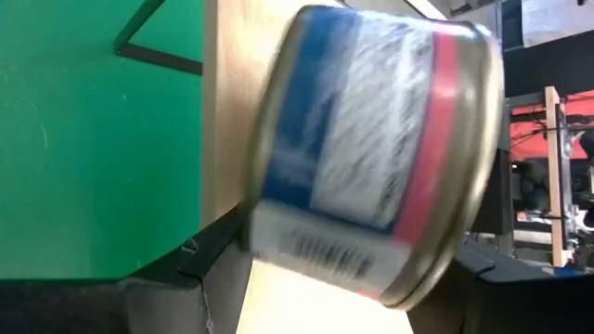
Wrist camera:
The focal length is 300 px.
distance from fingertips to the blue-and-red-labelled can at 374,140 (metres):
0.053
